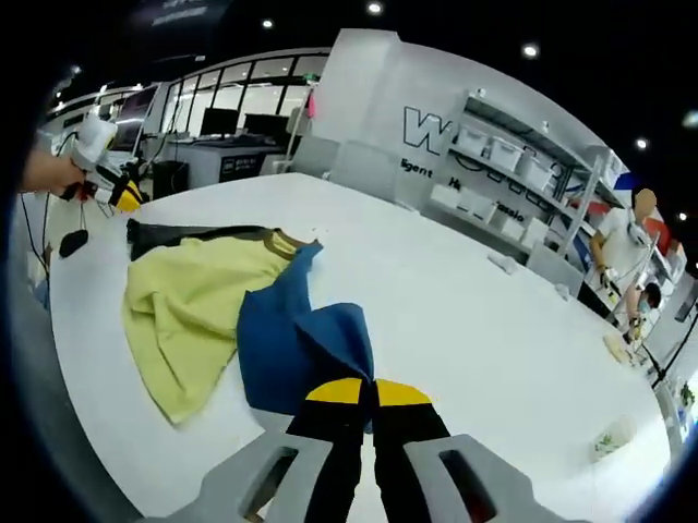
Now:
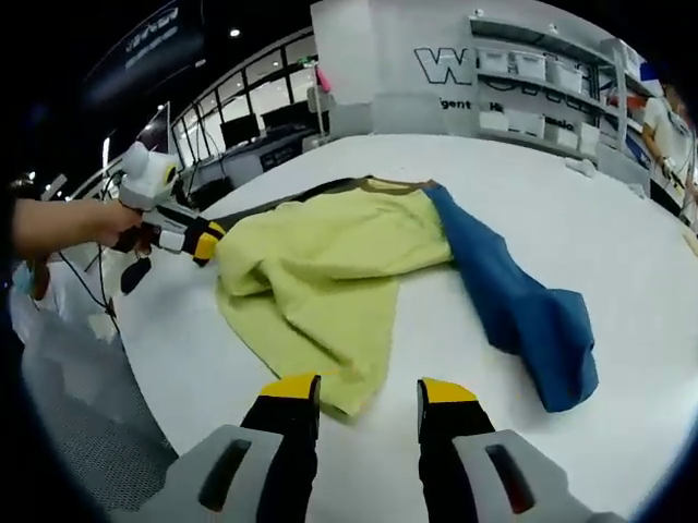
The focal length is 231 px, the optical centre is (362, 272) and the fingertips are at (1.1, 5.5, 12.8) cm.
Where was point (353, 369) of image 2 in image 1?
[186, 395]
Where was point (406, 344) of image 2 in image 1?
[223, 391]
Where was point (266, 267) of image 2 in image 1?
[156, 299]
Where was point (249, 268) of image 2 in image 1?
[145, 294]
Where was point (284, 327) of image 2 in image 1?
[156, 347]
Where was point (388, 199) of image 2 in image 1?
[275, 263]
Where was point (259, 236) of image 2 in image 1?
[159, 270]
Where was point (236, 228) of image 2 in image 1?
[148, 255]
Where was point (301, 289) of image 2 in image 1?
[173, 324]
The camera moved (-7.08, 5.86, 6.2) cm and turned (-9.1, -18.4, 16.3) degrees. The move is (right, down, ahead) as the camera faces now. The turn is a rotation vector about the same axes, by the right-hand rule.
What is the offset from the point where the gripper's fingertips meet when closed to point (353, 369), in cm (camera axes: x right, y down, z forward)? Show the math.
In image 1: (186, 395)
Lens distortion: too large to triangulate
Depth by eye ≈ 15.0 cm
Right of the camera ≈ -0.6 cm
Down from the camera ≈ 6.7 cm
From the fingertips = (right, down, depth) - fingertips = (-0.6, 6.7, 15.0) - (1.1, 5.5, 12.8) = (-1.7, 1.2, 2.2) cm
Is that point where the fingertips would close? no
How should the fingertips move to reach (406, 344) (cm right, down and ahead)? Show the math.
In image 1: (223, 391)
Lens distortion: too large to triangulate
Depth by eye ≈ 16.1 cm
Right of the camera ≈ 3.2 cm
Down from the camera ≈ 5.3 cm
From the fingertips = (right, down, depth) - fingertips = (3.2, 5.3, 16.1) - (1.1, 5.5, 12.8) = (2.1, -0.2, 3.3) cm
Is that point where the fingertips would close? no
